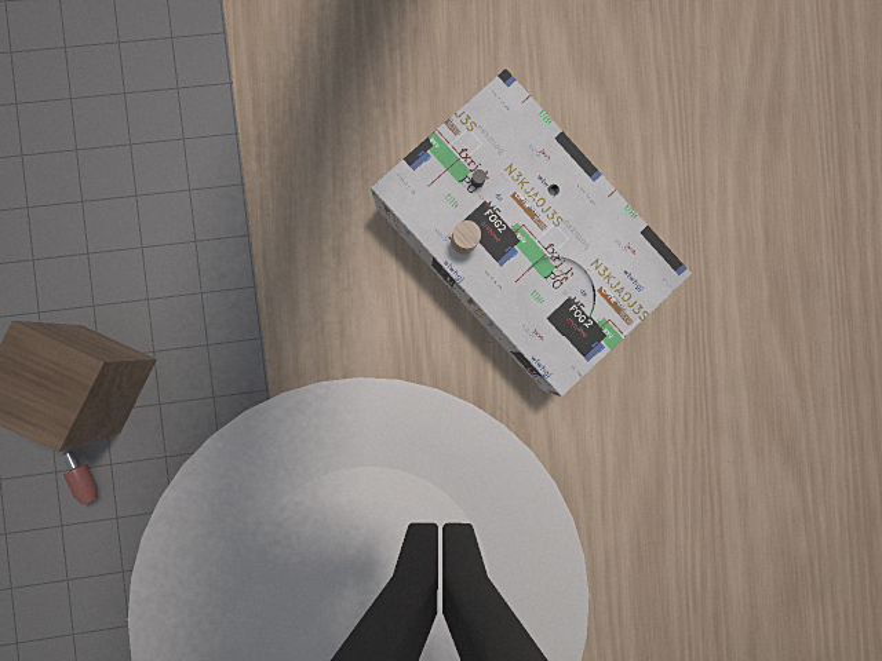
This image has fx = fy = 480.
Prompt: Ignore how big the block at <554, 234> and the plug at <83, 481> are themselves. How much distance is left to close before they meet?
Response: around 23 cm

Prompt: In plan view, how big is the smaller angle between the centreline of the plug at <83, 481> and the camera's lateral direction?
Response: around 65 deg

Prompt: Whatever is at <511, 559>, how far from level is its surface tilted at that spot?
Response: around 17 deg

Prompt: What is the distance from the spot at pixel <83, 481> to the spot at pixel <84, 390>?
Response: around 7 cm

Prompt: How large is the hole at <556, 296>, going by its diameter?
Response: around 4 cm

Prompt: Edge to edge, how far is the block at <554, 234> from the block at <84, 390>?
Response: around 16 cm

